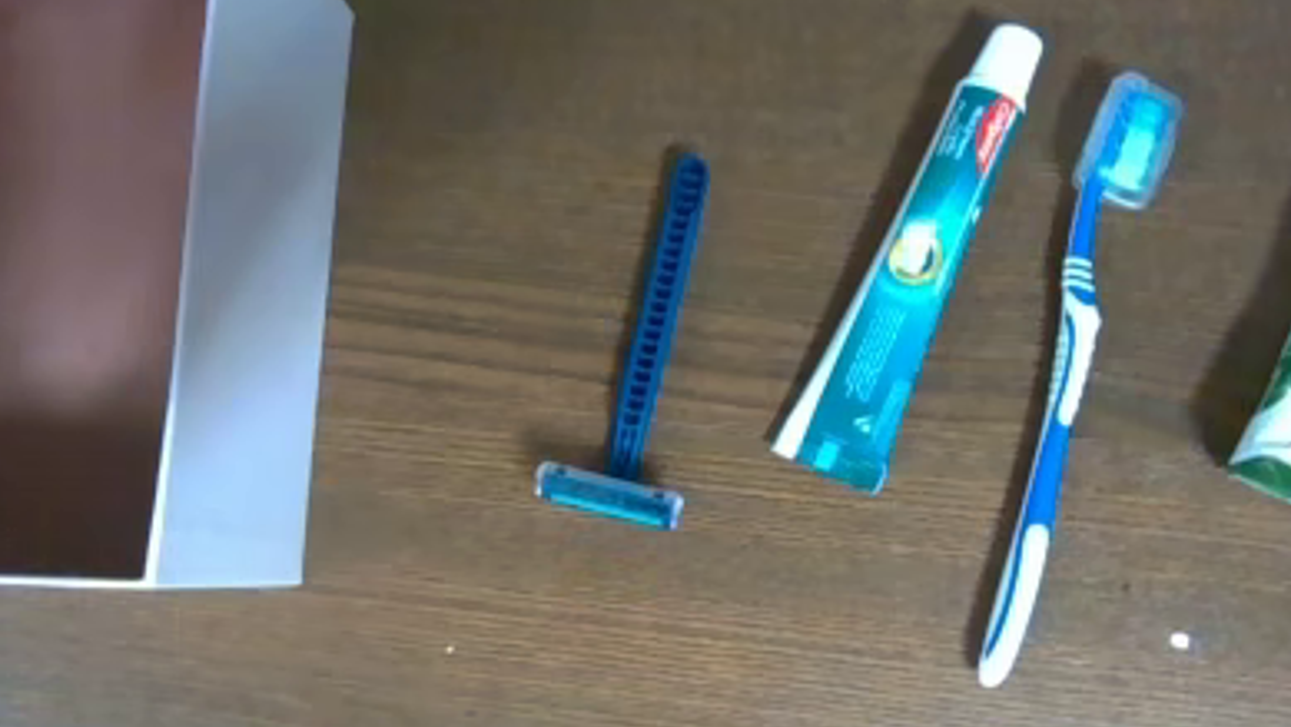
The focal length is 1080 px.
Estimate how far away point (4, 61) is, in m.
0.367
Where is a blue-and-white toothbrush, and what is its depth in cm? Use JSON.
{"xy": [1116, 177], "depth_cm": 32.4}
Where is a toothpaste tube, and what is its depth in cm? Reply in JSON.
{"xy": [837, 433], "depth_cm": 32.4}
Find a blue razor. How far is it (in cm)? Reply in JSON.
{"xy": [608, 492], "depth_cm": 32.2}
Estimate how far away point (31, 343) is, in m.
0.356
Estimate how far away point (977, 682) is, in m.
0.324
